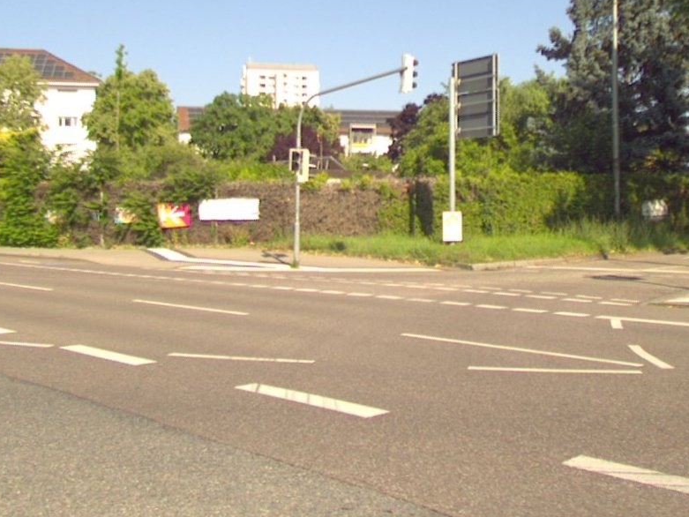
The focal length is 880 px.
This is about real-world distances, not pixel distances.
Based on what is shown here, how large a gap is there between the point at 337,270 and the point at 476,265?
3.80 metres

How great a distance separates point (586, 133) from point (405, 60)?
15.9 metres

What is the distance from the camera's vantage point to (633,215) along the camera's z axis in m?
35.3

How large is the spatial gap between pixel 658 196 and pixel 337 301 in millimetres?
25424

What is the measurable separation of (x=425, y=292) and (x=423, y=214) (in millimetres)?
14427

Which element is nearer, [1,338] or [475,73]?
[1,338]

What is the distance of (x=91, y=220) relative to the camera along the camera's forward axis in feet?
108

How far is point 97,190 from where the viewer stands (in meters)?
32.7

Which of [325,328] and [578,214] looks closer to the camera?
[325,328]

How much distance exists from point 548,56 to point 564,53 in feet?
2.62

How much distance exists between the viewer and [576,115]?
135ft

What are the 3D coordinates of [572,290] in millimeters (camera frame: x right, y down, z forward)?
(4371, 584, 16944)

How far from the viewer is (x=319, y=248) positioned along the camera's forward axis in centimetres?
2854

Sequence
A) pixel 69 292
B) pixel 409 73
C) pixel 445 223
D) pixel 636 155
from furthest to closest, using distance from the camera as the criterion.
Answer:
pixel 636 155 > pixel 445 223 > pixel 409 73 > pixel 69 292

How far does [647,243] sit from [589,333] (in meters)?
20.0

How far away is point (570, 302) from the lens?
14824mm

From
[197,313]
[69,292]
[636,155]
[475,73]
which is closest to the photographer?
[197,313]

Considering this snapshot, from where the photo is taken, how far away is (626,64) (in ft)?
129

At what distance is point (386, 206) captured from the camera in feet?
101

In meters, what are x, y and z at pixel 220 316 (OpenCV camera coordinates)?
(-1.76, 0.79, 12.64)

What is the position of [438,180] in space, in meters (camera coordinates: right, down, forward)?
(3.60, -2.88, 33.23)

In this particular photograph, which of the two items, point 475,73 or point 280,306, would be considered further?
point 475,73

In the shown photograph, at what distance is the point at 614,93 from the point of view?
34492mm
